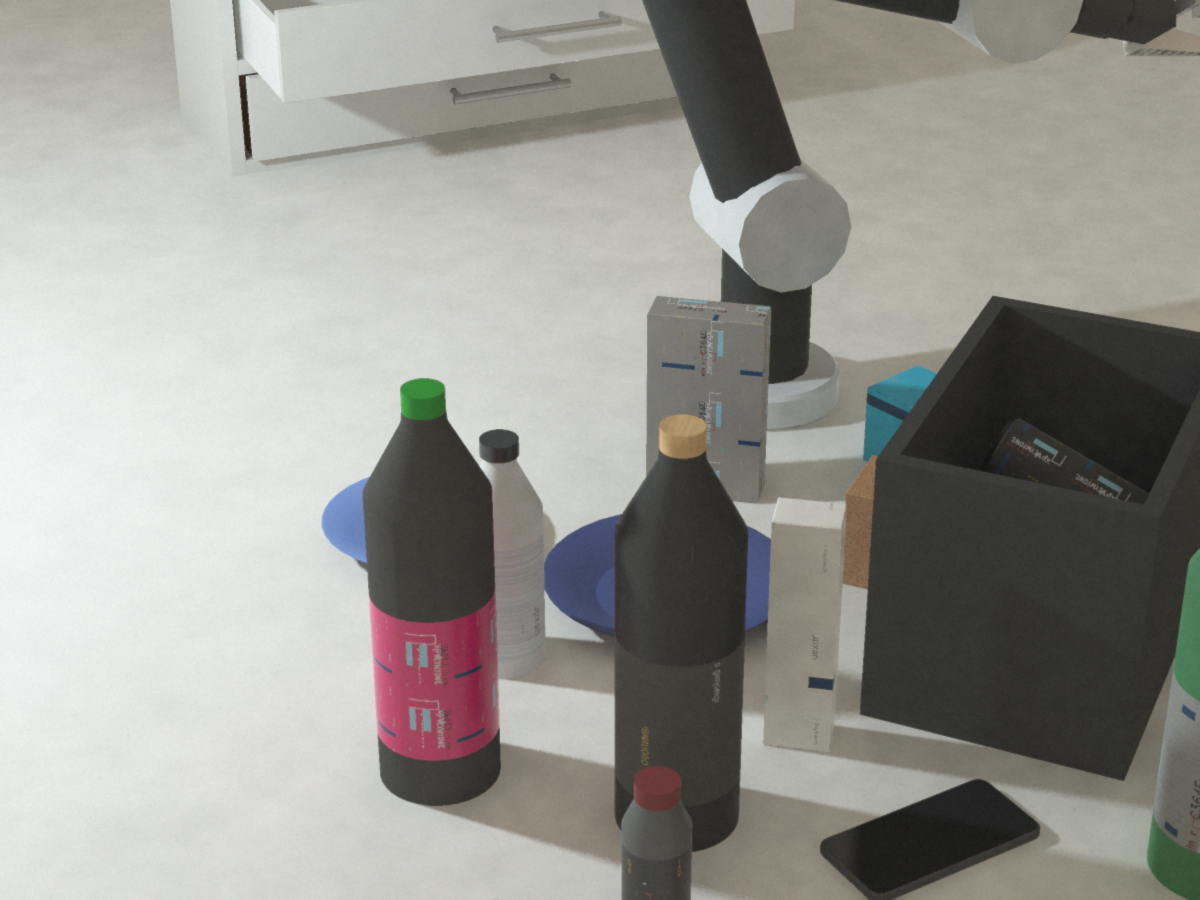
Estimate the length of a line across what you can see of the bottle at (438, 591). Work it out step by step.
Real size ≈ 8.6 cm
Edges: (369, 595), (495, 588)
Size in pixels = sqrt((495 - 369)^2 + (595 - 588)^2) = 126 px
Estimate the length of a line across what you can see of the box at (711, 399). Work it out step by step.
Real size ≈ 10.4 cm
Edges: (647, 397), (767, 402)
Size in pixels = sqrt((767 - 647)^2 + (402 - 397)^2) = 120 px
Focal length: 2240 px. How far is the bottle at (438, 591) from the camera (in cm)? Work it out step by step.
Distance from the camera = focal length * real size / size in pixels = 2240 * 8.6 / 126 = 152.9 cm
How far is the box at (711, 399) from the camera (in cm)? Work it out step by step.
Distance from the camera = focal length * real size / size in pixels = 2240 * 10.4 / 120 = 194.1 cm
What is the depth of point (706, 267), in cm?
240.7
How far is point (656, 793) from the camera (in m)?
1.418
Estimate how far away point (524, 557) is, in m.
1.684
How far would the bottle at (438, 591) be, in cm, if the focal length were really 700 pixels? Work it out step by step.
Distance from the camera = focal length * real size / size in pixels = 700 * 8.6 / 126 = 47.8 cm
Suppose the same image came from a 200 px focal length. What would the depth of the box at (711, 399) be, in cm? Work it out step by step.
Distance from the camera = focal length * real size / size in pixels = 200 * 10.4 / 120 = 17.3 cm
